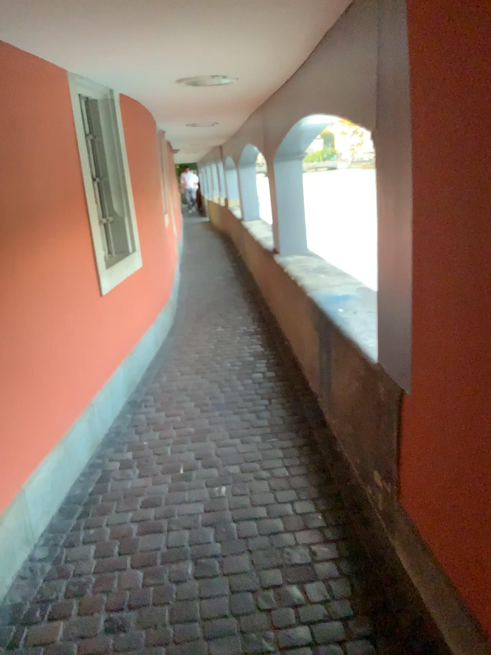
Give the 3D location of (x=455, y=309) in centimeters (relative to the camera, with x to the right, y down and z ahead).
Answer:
(54, -3, 140)

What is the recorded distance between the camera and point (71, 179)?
9.50 feet

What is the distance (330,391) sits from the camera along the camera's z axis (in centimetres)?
290

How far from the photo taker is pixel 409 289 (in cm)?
174

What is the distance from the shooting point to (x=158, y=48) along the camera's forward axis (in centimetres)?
252

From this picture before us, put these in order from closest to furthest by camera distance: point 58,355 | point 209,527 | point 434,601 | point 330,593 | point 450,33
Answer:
point 450,33 → point 434,601 → point 330,593 → point 209,527 → point 58,355

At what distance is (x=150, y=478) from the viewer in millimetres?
2654

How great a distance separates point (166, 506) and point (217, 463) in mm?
399

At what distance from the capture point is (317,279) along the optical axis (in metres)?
3.78

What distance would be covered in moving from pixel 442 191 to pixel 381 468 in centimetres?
119

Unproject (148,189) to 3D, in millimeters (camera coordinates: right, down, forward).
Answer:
(-795, -1083, 4547)

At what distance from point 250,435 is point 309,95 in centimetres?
189

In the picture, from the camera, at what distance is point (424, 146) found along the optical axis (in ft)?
4.85

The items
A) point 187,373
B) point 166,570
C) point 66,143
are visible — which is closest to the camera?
point 166,570

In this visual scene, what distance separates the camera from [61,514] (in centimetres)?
244

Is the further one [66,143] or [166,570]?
[66,143]

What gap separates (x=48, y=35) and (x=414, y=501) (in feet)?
7.34

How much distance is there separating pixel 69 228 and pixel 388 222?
5.60ft

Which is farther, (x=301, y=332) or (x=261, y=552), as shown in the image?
(x=301, y=332)

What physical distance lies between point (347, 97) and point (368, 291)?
52.2 inches

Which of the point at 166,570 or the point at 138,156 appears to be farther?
the point at 138,156

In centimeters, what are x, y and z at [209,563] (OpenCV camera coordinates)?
(-13, 90, 205)

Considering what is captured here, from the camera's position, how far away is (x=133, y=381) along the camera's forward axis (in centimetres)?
378
